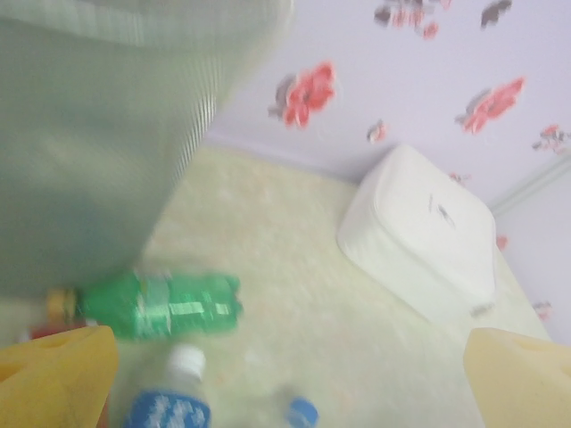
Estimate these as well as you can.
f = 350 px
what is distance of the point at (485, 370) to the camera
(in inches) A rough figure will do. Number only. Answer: 3
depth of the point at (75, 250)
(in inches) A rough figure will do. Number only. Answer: 11
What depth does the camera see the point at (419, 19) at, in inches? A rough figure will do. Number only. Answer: 18
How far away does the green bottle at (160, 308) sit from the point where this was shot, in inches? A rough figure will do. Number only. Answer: 12
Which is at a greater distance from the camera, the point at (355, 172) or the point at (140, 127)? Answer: point at (355, 172)
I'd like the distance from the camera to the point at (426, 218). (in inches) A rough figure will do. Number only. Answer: 21
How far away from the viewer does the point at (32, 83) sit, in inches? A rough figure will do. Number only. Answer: 5
